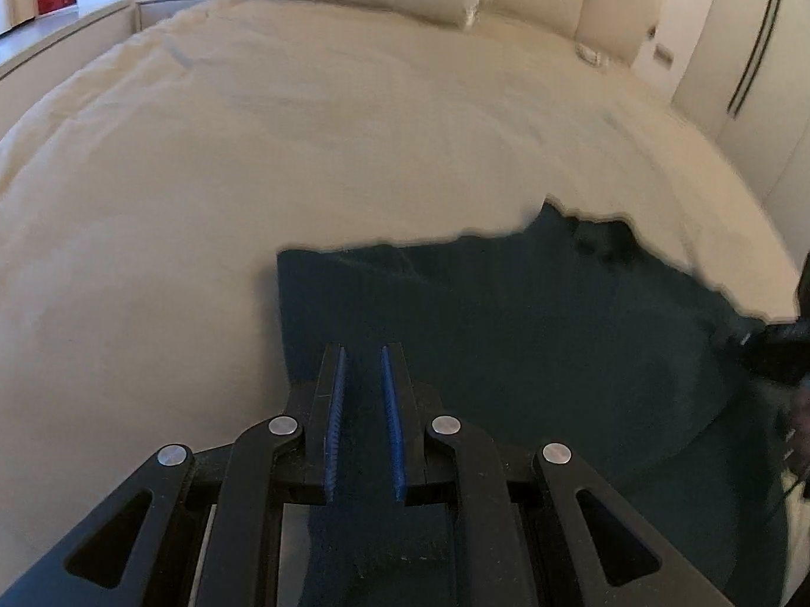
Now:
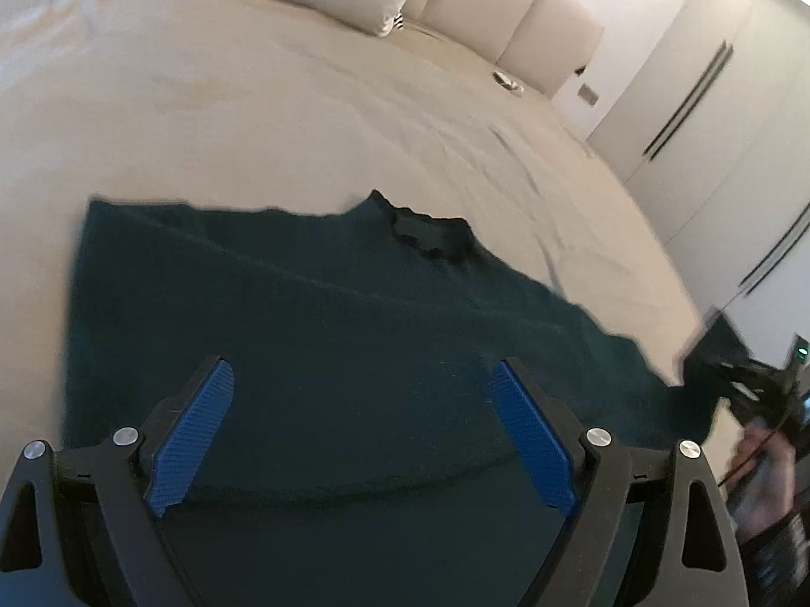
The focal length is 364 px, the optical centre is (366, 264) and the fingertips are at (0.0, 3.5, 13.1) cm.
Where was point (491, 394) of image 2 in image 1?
[675, 393]
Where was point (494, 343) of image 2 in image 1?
[671, 346]
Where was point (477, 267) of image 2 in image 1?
[641, 264]
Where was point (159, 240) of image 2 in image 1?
[374, 285]
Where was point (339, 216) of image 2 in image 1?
[524, 232]
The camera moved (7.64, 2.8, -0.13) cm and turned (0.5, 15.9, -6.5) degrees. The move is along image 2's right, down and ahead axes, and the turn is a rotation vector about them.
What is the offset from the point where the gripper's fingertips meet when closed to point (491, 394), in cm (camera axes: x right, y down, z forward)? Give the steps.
Same point in image 1: (675, 393)
Lens distortion: too large to triangulate
Estimated depth ≈ 26.6 cm
Right of the camera ≈ 10.0 cm
Down from the camera ≈ 10.4 cm
Offset = (right, down, depth) - fingertips = (10.0, 10.4, 26.6) - (0.0, 3.5, 13.1) = (10.0, 6.9, 13.5) cm
Between the fingers? no
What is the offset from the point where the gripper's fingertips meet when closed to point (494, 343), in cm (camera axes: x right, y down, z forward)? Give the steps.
Same point in image 1: (671, 346)
Lens distortion: too large to triangulate
Estimated depth ≈ 30.2 cm
Right of the camera ≈ 11.3 cm
Down from the camera ≈ 7.0 cm
Offset = (right, down, depth) - fingertips = (11.3, 7.0, 30.2) - (0.0, 3.5, 13.1) = (11.3, 3.5, 17.1) cm
Between the fingers? no
